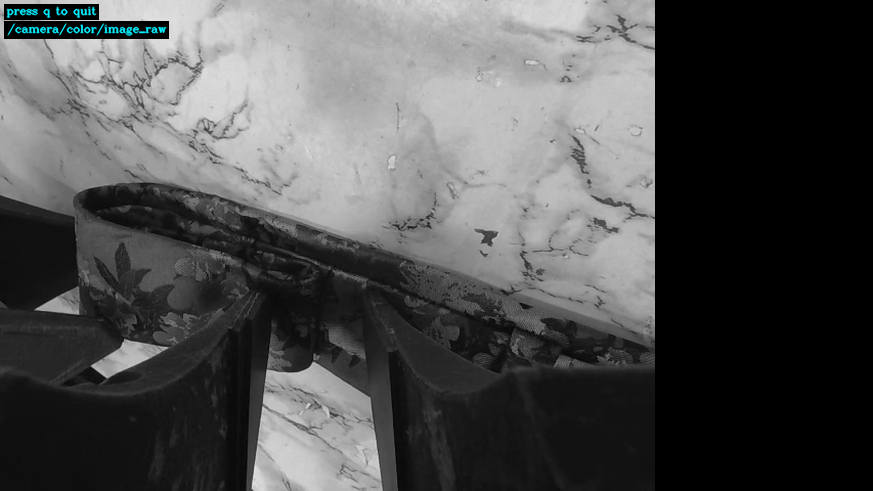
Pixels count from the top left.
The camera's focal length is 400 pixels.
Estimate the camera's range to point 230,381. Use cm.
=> about 9.2 cm
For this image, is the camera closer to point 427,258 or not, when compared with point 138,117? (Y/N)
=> Y
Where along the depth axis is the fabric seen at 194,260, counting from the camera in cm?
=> about 14.1 cm
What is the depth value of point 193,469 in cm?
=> about 7.0 cm
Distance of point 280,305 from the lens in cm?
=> about 14.6 cm
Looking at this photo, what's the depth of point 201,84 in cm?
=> about 15.3 cm
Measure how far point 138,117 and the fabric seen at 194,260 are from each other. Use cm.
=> about 7.8 cm
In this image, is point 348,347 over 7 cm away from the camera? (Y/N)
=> Y
